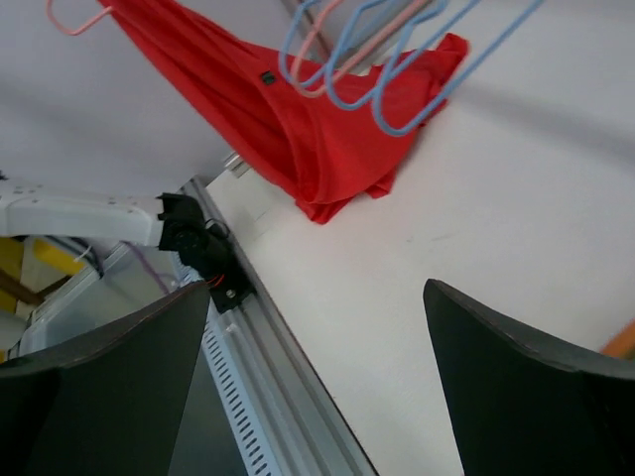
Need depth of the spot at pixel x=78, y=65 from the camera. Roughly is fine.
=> Depth: 67 cm.
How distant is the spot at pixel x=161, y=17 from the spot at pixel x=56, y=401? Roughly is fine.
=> It's about 44 cm.
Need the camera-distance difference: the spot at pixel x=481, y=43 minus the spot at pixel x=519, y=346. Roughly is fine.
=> Roughly 59 cm farther from the camera.
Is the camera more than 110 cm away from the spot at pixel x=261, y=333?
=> Nope.
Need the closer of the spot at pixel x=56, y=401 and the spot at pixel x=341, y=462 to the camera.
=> the spot at pixel x=56, y=401
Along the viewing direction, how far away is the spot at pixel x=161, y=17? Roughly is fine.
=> About 40 cm from the camera.
